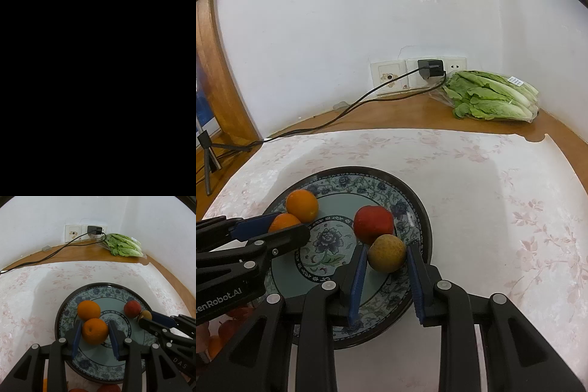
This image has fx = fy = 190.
1. Looking at this photo, is the patterned blue plate seen at <357, 181> farther from the camera than the red apple seen at <374, 224>? True or false?
true
2. Guess how far the brownish-yellow pear seen at <386, 253> is from the lens. In mm, please. Roughly is fine.
roughly 113 millimeters
3. I want to know how far the red apple seen at <374, 224> is from the brownish-yellow pear seen at <386, 253>. In mm, please. Roughly is fine.
roughly 26 millimeters
